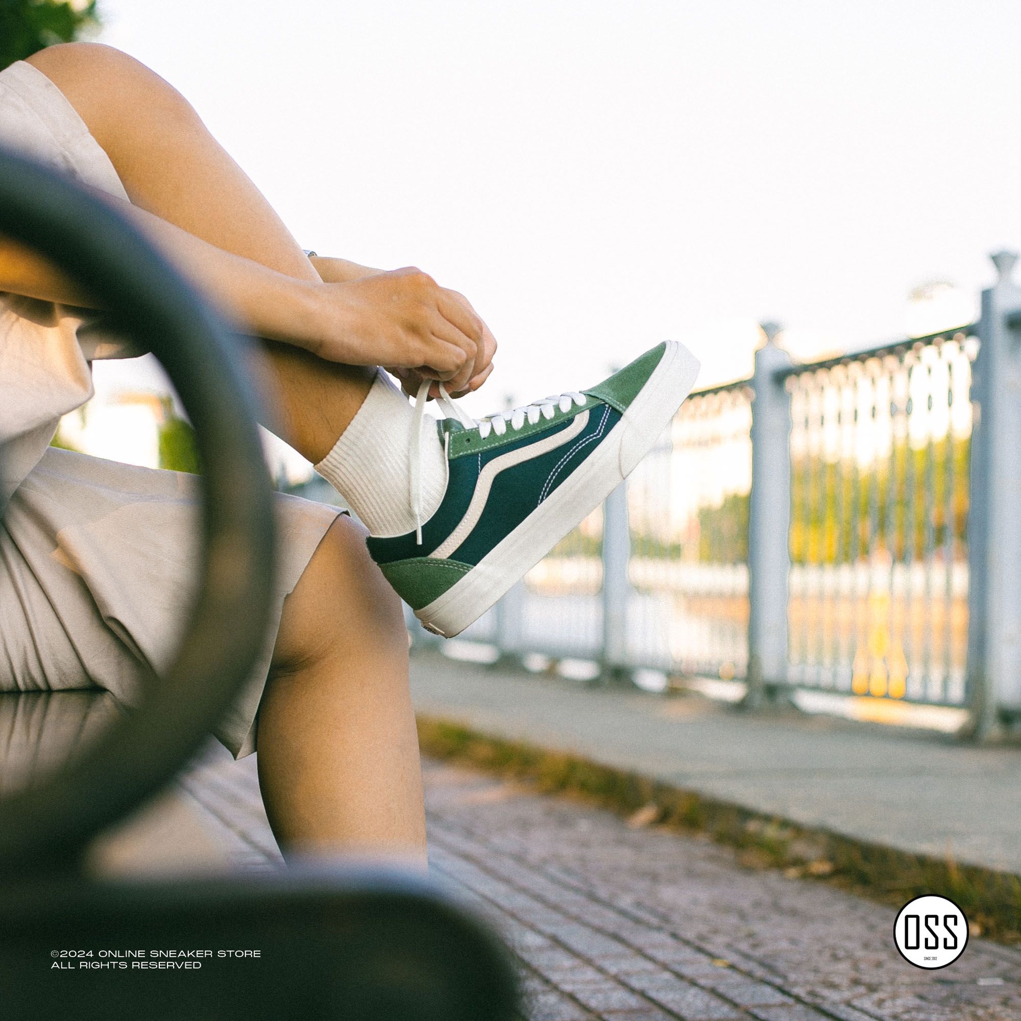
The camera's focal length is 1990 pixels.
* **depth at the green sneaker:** 1.43 m
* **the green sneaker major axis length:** 0.27 m
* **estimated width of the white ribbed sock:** 0.09 m
